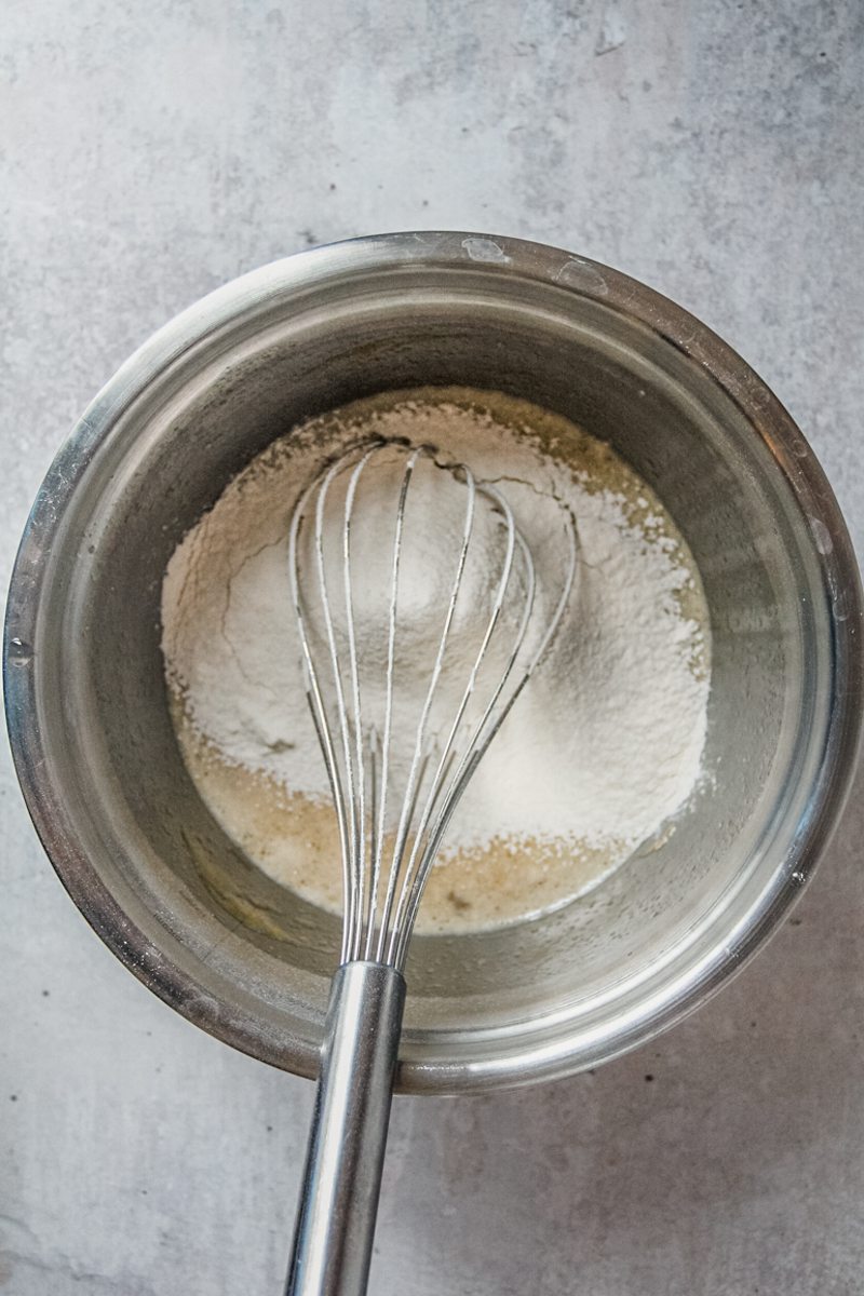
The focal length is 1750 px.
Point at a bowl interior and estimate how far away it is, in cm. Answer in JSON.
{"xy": [161, 802], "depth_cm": 46.1}
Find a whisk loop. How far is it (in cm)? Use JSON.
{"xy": [348, 705], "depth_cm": 47.9}
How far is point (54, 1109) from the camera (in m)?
0.501
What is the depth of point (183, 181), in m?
0.503
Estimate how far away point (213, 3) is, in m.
0.507
